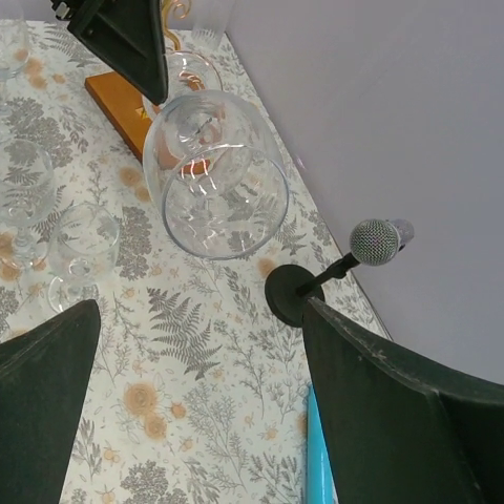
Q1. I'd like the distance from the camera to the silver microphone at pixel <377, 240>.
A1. 43.4cm

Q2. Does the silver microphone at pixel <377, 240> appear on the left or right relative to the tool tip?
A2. Right

